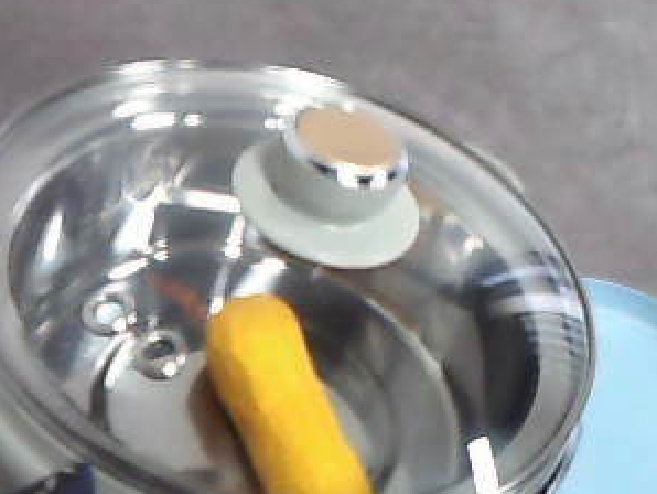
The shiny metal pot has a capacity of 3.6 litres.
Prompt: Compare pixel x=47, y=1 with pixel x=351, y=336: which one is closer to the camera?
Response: pixel x=351, y=336

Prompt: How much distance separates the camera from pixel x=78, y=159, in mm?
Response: 405 mm

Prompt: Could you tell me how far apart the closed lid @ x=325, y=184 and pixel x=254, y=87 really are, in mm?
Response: 130 mm

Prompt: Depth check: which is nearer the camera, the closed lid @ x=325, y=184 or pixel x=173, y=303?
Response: the closed lid @ x=325, y=184

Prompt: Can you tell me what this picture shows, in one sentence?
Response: A shiny metal pot with a clear lid and a pale knob sits on a greyish surface, with a long yellow object in front and part of a light blue round item to the right.

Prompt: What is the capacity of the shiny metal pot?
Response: The pot has a capacity of 3.6 litres.

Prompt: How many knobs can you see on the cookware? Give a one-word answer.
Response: One

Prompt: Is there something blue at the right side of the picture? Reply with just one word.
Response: Yes

